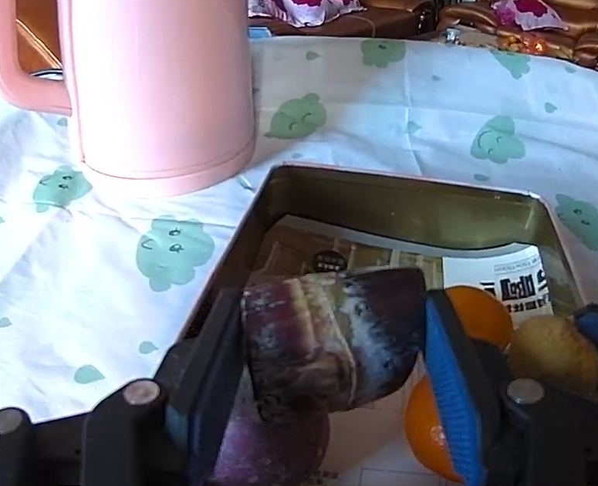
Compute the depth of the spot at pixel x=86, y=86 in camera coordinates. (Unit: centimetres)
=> 27.0
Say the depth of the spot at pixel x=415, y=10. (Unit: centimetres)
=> 306.8
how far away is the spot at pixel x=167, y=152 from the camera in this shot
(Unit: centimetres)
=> 29.6
